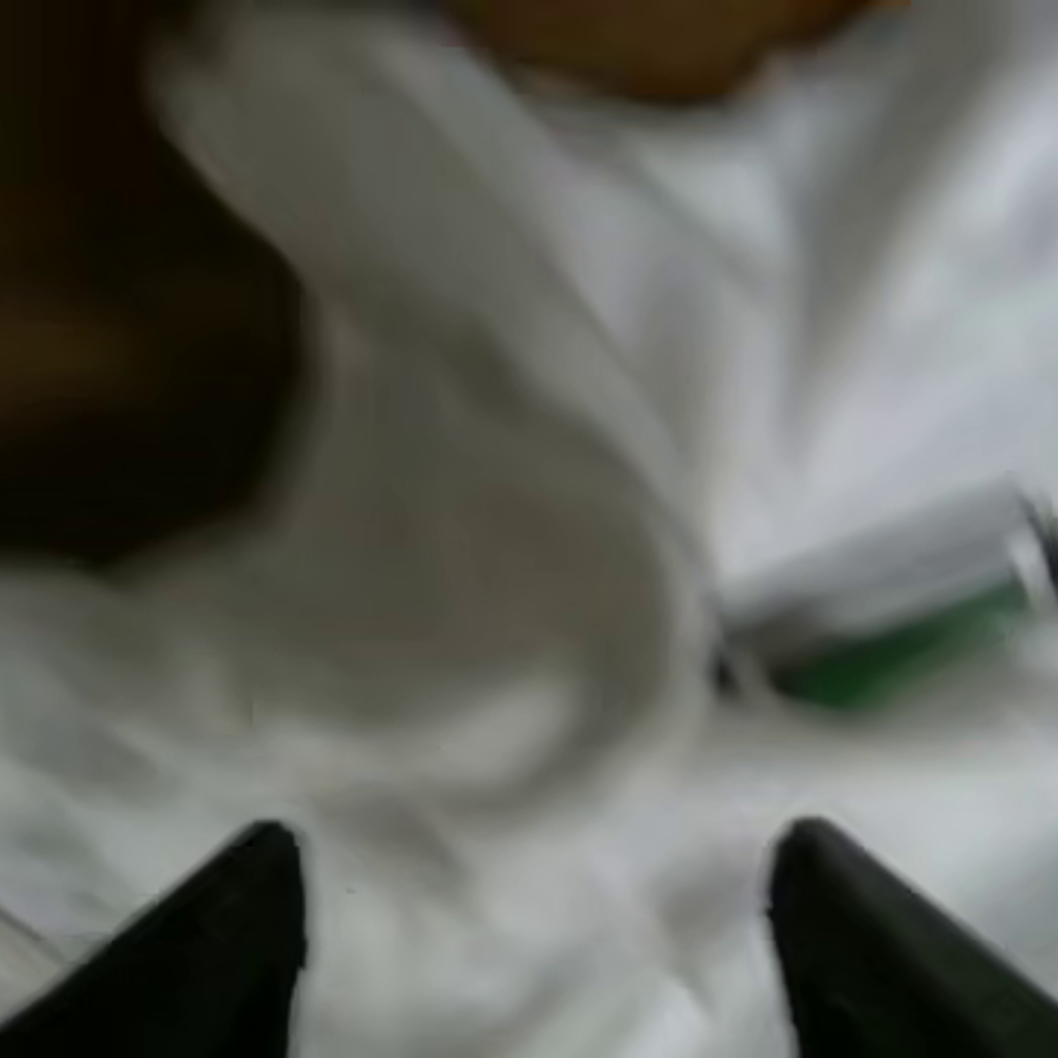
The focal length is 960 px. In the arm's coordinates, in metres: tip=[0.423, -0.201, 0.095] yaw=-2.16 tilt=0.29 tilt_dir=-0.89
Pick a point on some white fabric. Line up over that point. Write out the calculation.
White fabric: pixel (1047, 251)
Going straight down, the gripper lands at: (494, 608)
Error right in the picture ≈ 0.106 m
Error up in the picture ≈ 0.071 m
Picture right, in the arm's axes = (cos(yaw), sin(yaw)) = (cos(-2.16), sin(-2.16)) = (-0.556, -0.831)
Picture up, in the arm's axes = (-sin(yaw), cos(yaw)) = (0.831, -0.556)
Move = error right × picture right + error up × picture up = 0.106 × (-0.556, -0.831) + 0.071 × (0.831, -0.556) = (0.000, -0.128) m
Goal = tip + move = (0.423, -0.201) + (0.000, -0.128) = (0.423, -0.329) m
Distance to move = √(0.000² + (-0.128)²) = 0.128 m
Lined up before the move (within 0.02 m)? 0.128 ≥ 0.02, so no
